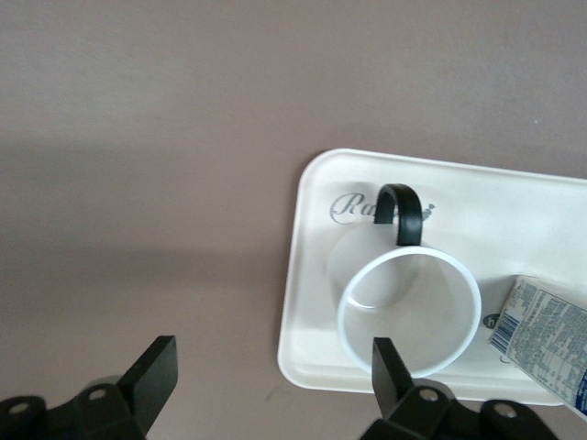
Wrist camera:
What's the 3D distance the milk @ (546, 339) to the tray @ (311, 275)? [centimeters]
approx 19 centimeters

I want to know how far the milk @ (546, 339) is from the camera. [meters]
Around 0.27 meters.

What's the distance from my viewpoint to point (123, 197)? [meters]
The camera is 0.29 meters from point (123, 197).

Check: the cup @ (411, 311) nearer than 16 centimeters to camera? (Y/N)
N

